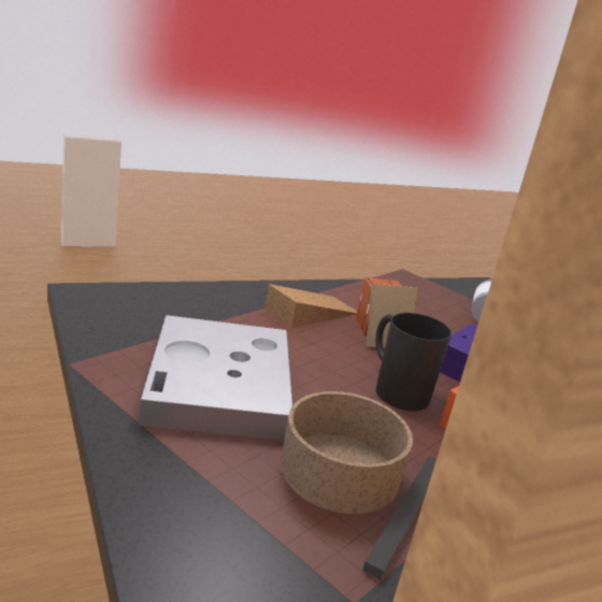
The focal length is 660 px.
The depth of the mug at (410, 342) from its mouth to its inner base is 9.0 centimetres.
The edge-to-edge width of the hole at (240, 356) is 2.5 centimetres.
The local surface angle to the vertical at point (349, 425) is 1 degree.
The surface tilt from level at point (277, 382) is 0 degrees.
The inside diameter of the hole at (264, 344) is 3.3 centimetres.
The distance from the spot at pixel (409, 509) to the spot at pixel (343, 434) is 12.3 centimetres.
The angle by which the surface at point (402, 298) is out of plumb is 25 degrees.
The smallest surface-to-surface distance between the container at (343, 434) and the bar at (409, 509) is 0.9 centimetres.
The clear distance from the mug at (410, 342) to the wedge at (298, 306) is 12.6 centimetres.
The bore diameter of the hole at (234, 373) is 1.7 centimetres.
